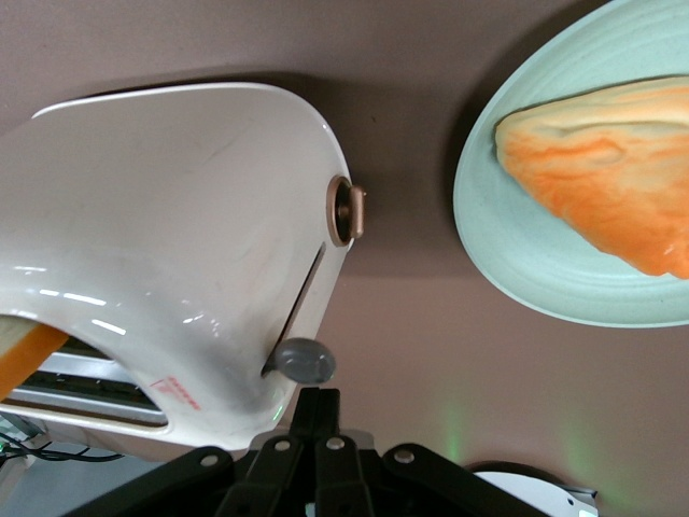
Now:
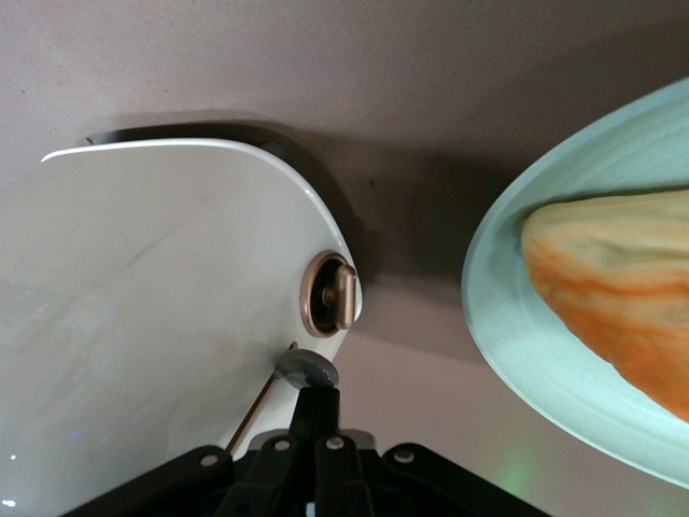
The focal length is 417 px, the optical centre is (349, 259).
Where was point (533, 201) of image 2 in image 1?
[502, 113]
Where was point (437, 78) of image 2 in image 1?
[436, 27]
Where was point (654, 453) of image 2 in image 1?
[580, 309]
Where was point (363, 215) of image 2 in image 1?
[362, 151]
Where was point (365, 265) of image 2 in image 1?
hidden
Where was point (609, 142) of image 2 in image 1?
[552, 61]
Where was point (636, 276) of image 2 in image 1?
[578, 140]
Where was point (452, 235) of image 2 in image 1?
[436, 157]
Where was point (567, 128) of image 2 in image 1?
[522, 60]
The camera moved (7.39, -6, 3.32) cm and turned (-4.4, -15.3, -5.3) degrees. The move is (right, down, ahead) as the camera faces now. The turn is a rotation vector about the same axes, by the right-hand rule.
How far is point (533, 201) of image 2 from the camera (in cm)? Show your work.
In image 1: (502, 113)
Lens distortion: small
Corrected for the turn = (502, 113) rotated by (4.4, 15.3, 5.3) degrees = (672, 72)
Disparity in x = 672 - 533 = 139 px
Pixels from centre = 672 - 349 = 323 px
Depth = (focal length × move right - pixels from centre × move ahead) / disparity = (417 × 7.39 - 323 × 3.32) / 139 = (3081.63 - 1072.36) / 139 = 2009.27 / 139 = 14.5 cm
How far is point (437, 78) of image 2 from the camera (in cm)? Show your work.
In image 1: (436, 27)
Lens distortion: small
Corrected for the turn = (436, 27) rotated by (4.4, 15.3, 5.3) degrees = (598, -30)
Disparity in x = 598 - 437 = 161 px
Pixels from centre = 598 - 349 = 249 px
Depth = (focal length × move right - pixels from centre × move ahead) / disparity = (417 × 7.39 - 249 × 3.32) / 161 = (3081.63 - 826.68) / 161 = 2254.95 / 161 = 14.0 cm
